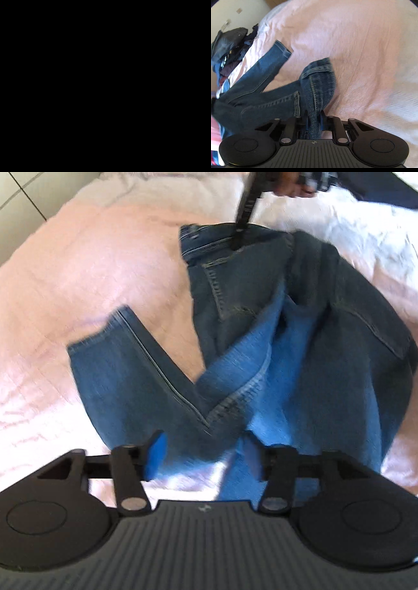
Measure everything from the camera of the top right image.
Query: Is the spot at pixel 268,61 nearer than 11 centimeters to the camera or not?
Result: No
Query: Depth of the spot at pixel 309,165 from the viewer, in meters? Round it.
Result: 0.04 meters
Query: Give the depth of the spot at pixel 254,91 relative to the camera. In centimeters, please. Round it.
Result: 24 centimeters
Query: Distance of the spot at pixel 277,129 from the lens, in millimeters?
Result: 72 millimeters
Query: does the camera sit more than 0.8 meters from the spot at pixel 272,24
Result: No
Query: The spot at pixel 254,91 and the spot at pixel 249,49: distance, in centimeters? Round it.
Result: 33 centimeters
